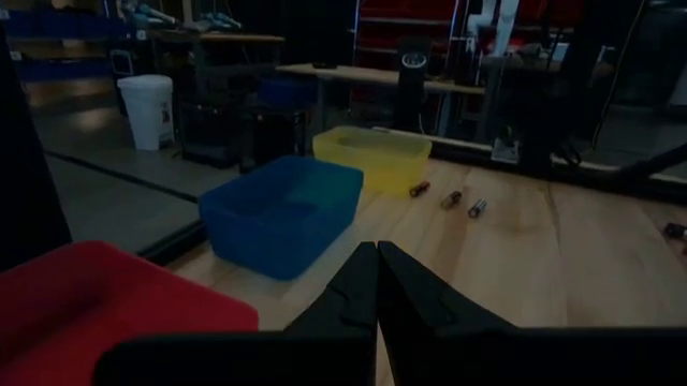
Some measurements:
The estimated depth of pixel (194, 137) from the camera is 2.99 m.
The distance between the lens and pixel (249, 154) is 2.80 m.
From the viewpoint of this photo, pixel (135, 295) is 0.28 m away.
